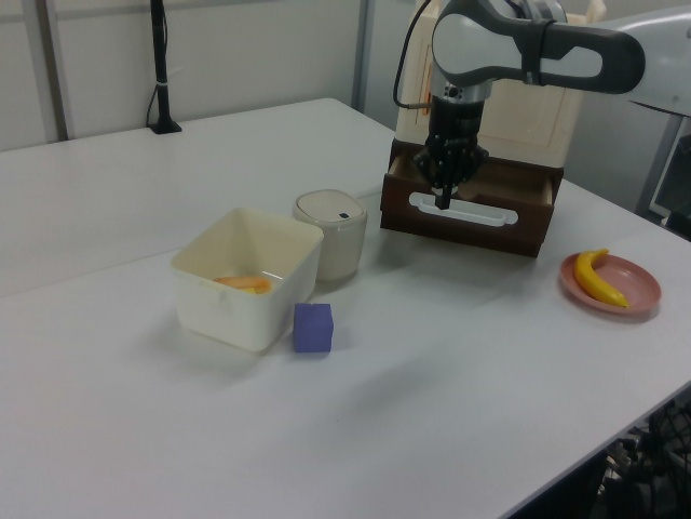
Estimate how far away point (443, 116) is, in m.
0.920
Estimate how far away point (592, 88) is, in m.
0.662
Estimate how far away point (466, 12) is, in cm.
73.2
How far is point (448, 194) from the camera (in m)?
1.006
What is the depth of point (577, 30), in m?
0.657
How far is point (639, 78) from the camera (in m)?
0.636
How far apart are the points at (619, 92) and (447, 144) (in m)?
0.327
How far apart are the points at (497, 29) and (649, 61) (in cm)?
16.2
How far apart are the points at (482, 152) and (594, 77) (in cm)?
34.0
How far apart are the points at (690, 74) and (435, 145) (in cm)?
38.6
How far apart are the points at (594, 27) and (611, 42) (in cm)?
3.0
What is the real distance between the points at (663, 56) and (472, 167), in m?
0.392
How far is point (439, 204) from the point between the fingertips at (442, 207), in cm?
1.4
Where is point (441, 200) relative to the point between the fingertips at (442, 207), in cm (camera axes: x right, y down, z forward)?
-0.4, -0.9, -1.7
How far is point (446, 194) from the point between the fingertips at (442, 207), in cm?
3.1
